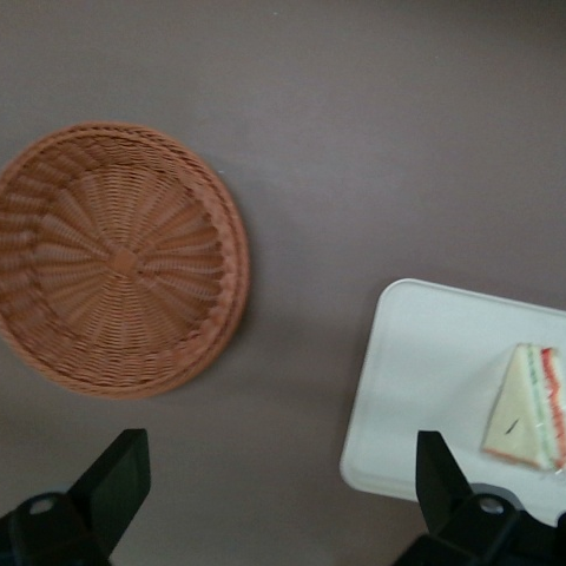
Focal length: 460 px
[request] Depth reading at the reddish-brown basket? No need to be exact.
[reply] about 20 in
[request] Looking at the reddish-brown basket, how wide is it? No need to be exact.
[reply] about 11 in
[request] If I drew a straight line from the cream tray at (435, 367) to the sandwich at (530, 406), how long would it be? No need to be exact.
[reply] about 4 in
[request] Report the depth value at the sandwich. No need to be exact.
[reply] about 20 in
